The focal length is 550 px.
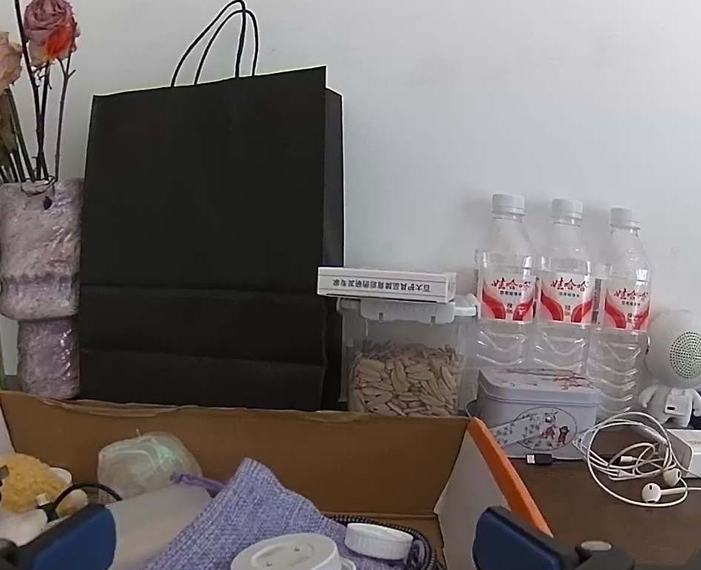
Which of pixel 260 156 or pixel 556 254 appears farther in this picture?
pixel 556 254

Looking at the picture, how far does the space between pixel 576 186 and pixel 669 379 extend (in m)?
0.218

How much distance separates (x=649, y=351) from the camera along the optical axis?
506 millimetres

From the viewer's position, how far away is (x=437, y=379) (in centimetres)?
46.0

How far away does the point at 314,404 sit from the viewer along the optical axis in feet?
1.569

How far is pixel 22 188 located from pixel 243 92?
0.243 m

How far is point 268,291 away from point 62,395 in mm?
264

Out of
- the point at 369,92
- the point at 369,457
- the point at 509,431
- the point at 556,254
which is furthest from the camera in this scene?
the point at 369,92

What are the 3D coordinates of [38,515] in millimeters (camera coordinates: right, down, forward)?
(-138, 98, 201)

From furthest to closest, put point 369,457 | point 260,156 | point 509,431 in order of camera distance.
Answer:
point 260,156, point 509,431, point 369,457

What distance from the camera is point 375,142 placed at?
56.9 cm

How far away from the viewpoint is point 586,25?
0.528 meters

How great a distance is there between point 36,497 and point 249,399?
10.19 inches

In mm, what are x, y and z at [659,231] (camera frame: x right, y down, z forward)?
(335, -70, 535)

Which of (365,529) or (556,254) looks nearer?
(365,529)

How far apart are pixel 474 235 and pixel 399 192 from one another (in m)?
0.089

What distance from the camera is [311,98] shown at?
0.458 meters

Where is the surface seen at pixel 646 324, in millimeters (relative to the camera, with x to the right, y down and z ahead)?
(300, 28, 503)

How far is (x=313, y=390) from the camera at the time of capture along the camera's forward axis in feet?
1.568

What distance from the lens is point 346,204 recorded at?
0.579m

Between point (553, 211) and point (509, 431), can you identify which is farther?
point (553, 211)

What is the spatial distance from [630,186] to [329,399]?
0.388 meters

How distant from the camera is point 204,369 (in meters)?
0.493
